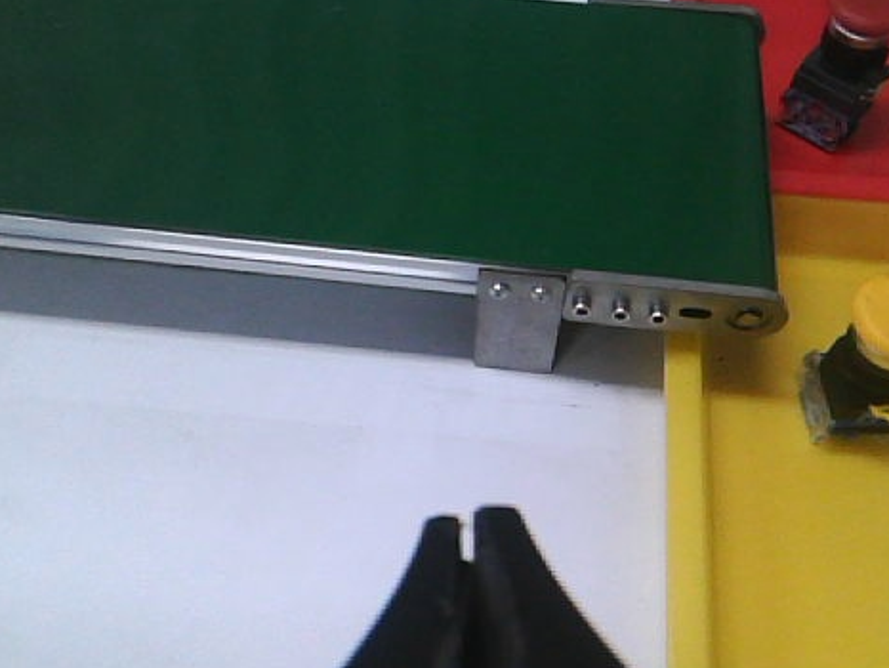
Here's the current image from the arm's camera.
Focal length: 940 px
Compared with the jaws, the yellow tray at (874, 598) is further to the right in the image.
Toward the yellow tray at (874, 598), the red button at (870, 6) must move in the image in this vertical direction: down.
Centring the red button horizontally in the photo means moving it to the left.
